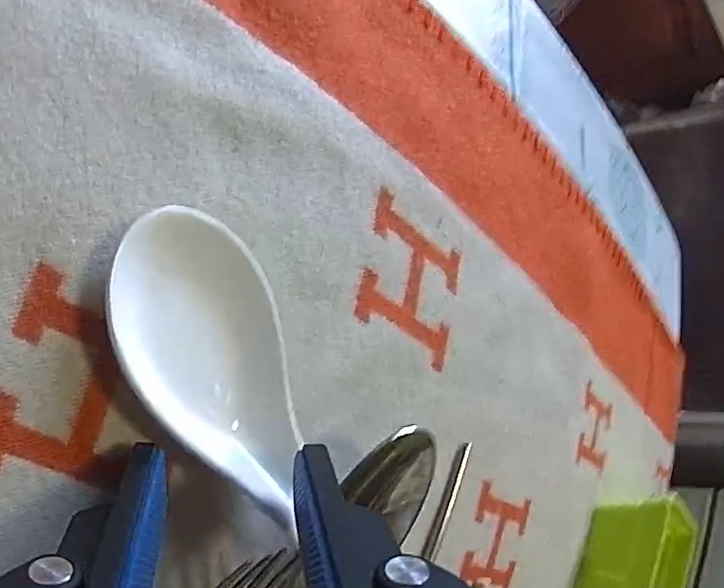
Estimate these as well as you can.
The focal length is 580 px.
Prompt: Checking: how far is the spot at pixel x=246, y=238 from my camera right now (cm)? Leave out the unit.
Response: 13.9

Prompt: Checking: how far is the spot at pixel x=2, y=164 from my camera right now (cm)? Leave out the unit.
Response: 9.8

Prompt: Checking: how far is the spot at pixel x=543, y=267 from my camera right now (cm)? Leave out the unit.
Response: 25.2

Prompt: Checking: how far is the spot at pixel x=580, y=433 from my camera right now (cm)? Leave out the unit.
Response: 27.4

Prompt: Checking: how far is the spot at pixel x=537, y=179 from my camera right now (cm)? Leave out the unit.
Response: 25.8

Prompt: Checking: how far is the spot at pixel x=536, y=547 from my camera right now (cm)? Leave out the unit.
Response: 23.8

